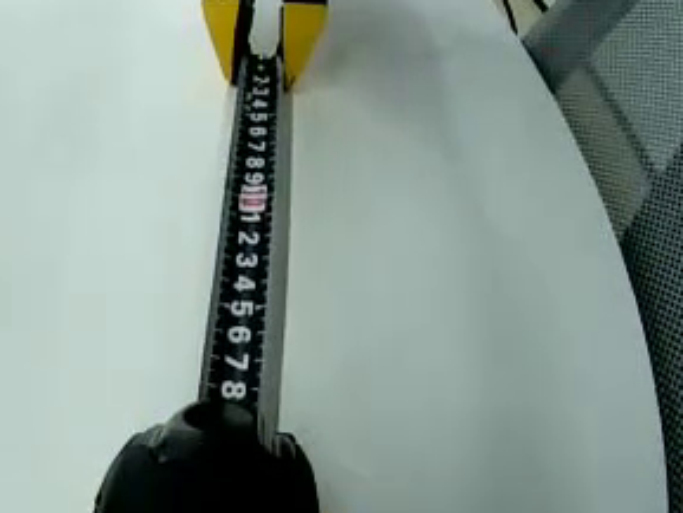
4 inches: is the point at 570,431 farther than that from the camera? Yep
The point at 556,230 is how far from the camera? Depth: 9.6 inches.
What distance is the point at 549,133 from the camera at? Its depth is about 11.5 inches.
